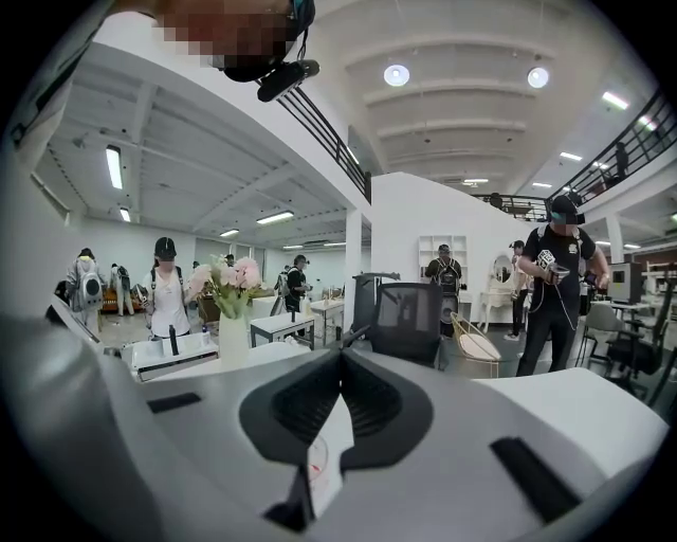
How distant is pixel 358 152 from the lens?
4980 millimetres

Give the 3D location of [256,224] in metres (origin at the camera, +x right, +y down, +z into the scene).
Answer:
(-2.879, -1.571, 4.994)

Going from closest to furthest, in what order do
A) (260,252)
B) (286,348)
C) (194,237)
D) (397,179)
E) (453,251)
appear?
(286,348)
(453,251)
(397,179)
(194,237)
(260,252)

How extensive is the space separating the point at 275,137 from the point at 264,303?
13.924 ft

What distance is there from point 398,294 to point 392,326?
243 mm

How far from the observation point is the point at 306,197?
10.853 feet

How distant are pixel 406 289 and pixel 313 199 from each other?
3065mm

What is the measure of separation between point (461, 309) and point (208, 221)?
22.362ft

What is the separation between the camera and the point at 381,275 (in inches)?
100.68

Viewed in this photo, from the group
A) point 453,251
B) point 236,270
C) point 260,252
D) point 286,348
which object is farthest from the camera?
point 260,252

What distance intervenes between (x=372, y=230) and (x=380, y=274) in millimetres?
1828

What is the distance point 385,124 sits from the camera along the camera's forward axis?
15.005ft

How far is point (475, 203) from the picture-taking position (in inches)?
113.33

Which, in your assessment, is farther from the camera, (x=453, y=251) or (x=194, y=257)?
(x=194, y=257)

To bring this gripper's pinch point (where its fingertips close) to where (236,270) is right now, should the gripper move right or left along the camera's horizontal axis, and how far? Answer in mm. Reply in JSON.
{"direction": "left", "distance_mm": 244}

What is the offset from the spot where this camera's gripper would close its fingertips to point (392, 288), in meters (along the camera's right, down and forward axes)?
(0.416, 0.085, 1.112)

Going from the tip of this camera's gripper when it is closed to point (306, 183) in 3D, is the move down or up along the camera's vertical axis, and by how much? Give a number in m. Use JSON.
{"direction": "up", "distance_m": 1.704}

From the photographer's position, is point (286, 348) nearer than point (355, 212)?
Yes

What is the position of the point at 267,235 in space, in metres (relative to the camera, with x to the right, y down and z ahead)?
(-3.104, -1.491, 6.313)

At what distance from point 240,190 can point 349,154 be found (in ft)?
8.39

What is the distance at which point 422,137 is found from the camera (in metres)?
4.72

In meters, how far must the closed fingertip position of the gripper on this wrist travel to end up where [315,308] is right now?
2.74

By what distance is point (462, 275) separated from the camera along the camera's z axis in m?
2.94

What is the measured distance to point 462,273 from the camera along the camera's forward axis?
294.2 cm

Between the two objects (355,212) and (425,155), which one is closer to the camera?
(355,212)

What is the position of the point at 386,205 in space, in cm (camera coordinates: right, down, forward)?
(117.4, -166.8, 385.8)

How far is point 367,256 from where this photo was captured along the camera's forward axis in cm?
646.6
